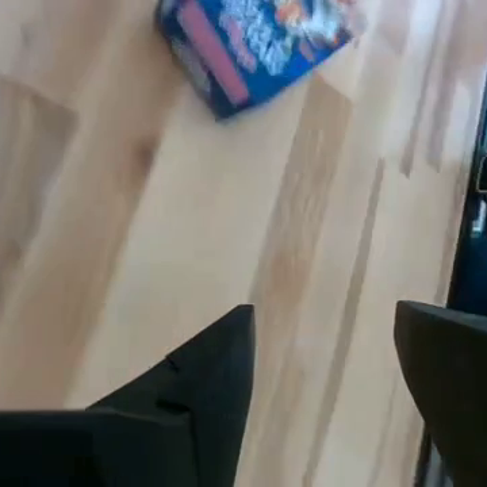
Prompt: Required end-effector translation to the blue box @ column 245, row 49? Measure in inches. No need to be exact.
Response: 1 left; 3 up; 7 forward

